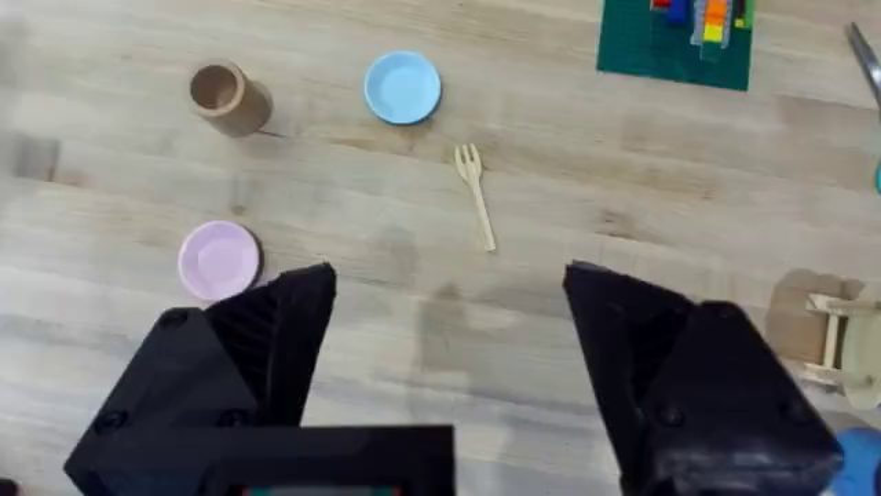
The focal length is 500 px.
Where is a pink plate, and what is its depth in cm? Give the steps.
Pixel: (218, 259)
Edges: (179, 260), (259, 260)
Span in the image = 259 - 179 = 80 px
Actual span ~ 8.1 cm
Depth = focal length * actual span / span in the image = 500 * 8.1 / 80 = 50.6 cm
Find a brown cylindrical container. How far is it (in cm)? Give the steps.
Pixel: (230, 98)
Edges: (211, 123), (245, 77)
Span in the image = sqrt((245 - 211)**2 + (123 - 77)**2) = 57 px
Actual span ~ 5.3 cm
Depth = focal length * actual span / span in the image = 500 * 5.3 / 57 = 46.5 cm
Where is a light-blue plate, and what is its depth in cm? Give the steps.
Pixel: (402, 80)
Edges: (365, 88), (441, 88)
Span in the image = 441 - 365 = 76 px
Actual span ~ 7.8 cm
Depth = focal length * actual span / span in the image = 500 * 7.8 / 76 = 51.3 cm
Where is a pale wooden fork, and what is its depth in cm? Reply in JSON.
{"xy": [470, 164], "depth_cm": 51.6}
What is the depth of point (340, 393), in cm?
49.2
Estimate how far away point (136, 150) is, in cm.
52.3
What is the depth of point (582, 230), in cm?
51.4
